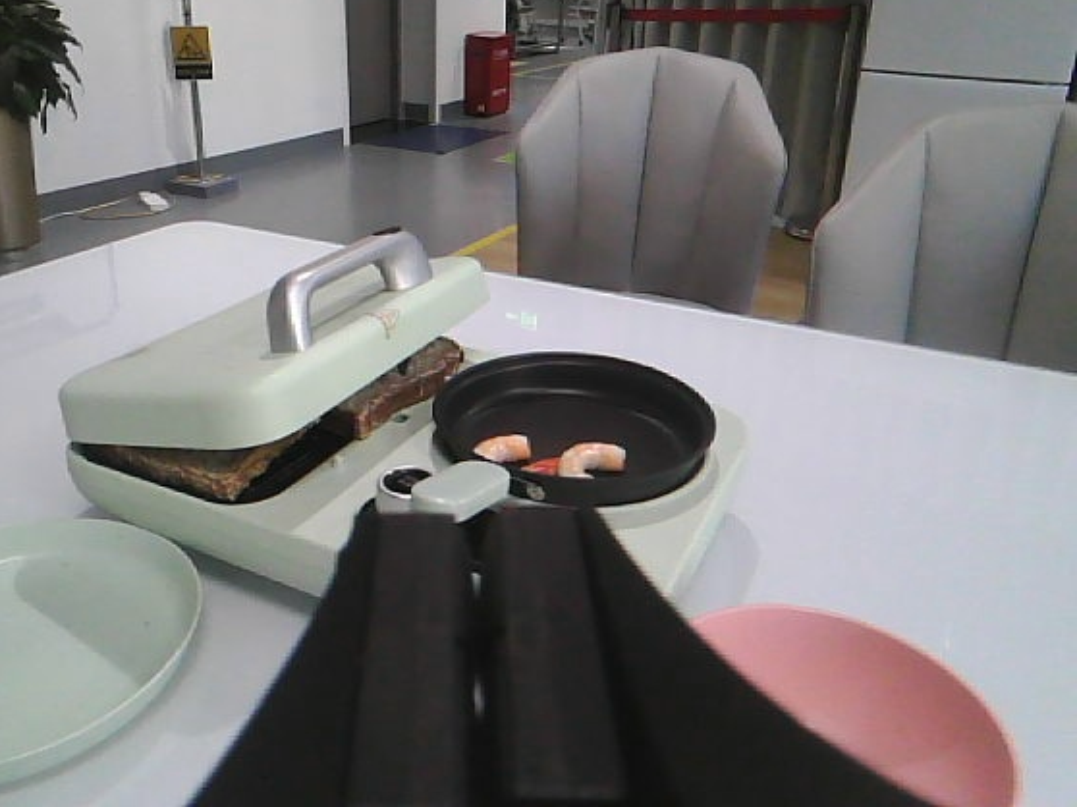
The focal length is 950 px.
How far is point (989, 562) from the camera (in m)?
0.558
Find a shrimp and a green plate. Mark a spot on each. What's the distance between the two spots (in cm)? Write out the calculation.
Shrimp: pixel (607, 458), depth ≈ 53.0 cm
Green plate: pixel (2, 651), depth ≈ 47.0 cm
Offset across the image ≈ 31.8 cm
Depth offset = 53.0 - 47.0 = 6.0 cm
Straight-line distance = sqrt(offset across the image^2 + depth offset^2) = sqrt(31.8^2 + 6.0^2) = 32.4 cm
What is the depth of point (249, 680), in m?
0.455
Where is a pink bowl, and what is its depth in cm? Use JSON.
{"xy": [852, 682], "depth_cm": 40.4}
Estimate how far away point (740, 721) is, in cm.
7.1
